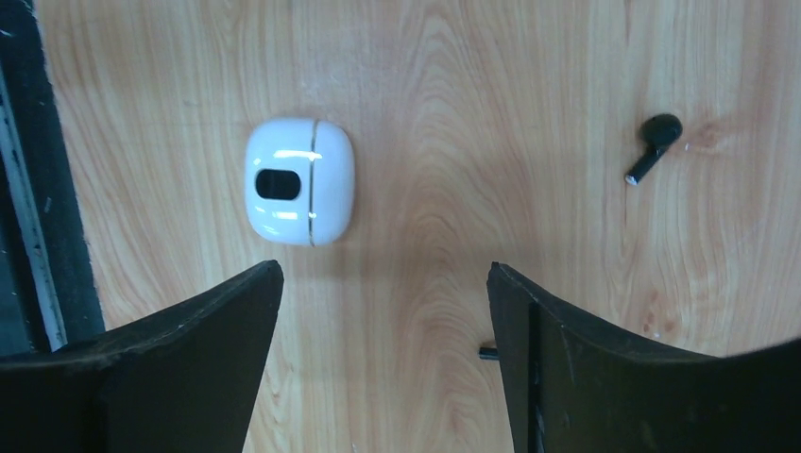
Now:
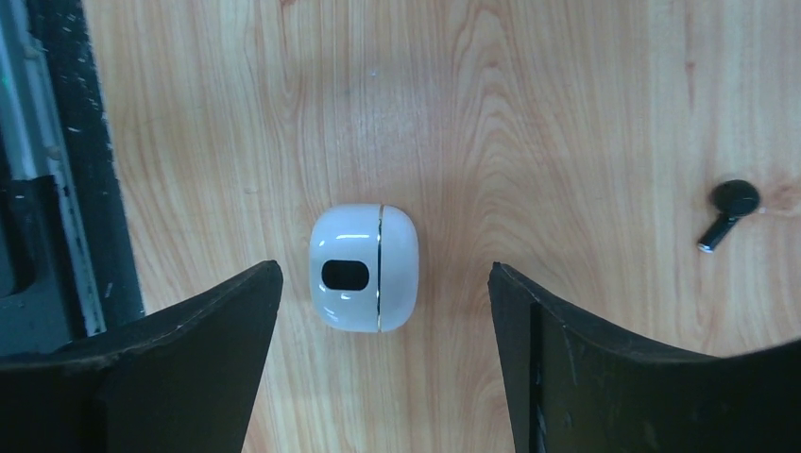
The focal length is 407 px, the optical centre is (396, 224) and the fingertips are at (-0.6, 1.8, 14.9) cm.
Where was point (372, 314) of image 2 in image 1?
[305, 228]
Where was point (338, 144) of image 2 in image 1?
[279, 59]
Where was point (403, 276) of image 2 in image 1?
[337, 190]
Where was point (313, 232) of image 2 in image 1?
[248, 145]
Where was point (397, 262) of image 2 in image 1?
[331, 177]
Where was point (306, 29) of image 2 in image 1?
out of view
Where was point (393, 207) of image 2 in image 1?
[330, 123]
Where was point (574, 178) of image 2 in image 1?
[511, 106]
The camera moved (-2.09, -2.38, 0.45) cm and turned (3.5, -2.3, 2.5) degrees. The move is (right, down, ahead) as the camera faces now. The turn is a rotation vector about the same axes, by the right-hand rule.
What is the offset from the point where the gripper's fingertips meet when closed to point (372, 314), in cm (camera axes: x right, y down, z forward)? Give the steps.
In image 1: (305, 228)
Lens distortion: small
Without the rotation = (305, 228) rotated by (-3.5, 2.3, -2.5) degrees = (323, 256)
Parallax in y = 256 - 314 = -58 px
Pixels from centre = 256 - 224 = 32 px
Depth = (focal length * move down - pixels from centre * move ahead) / parallax = (407 * (-2.38) - 32 * 0.45) / (-58) = (-968.66 - 14.4) / (-58) = -983.06 / (-58) = 16.9 cm
Right of the camera = (x - centre x) * depth / focal length = (372 - 396) * 16.9 / 407 = -1.0 cm
Down from the camera = (y - centre y) * depth / focal length = (314 - 224) * 16.9 / 407 = 3.7 cm
Offset = (right, down, depth) - fingertips = (-1.0, 3.7, 16.9) - (-0.6, 1.8, 14.9) = (-0.4, 1.9, 2.0) cm
Is that point where the fingertips would close? no
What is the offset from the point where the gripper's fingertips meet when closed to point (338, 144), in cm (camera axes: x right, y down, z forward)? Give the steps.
In image 1: (279, 59)
Lens distortion: small
Without the rotation = (279, 59) rotated by (-3.5, 2.3, -2.5) degrees = (293, 94)
Parallax in y = 94 - 144 = -50 px
Pixels from centre = 94 - 224 = -130 px
Depth = (focal length * move down - pixels from centre * move ahead) / parallax = (407 * (-2.38) - (-130) * 0.45) / (-50) = (-968.66 - (-58.5)) / (-50) = -910.16 / (-50) = 18.2 cm
Right of the camera = (x - centre x) * depth / focal length = (338 - 396) * 18.2 / 407 = -2.6 cm
Down from the camera = (y - centre y) * depth / focal length = (144 - 224) * 18.2 / 407 = -3.6 cm
Offset = (right, down, depth) - fingertips = (-2.6, -3.6, 18.2) - (-0.6, 1.8, 14.9) = (-2.0, -5.4, 3.3) cm
Is that point where the fingertips would close? no
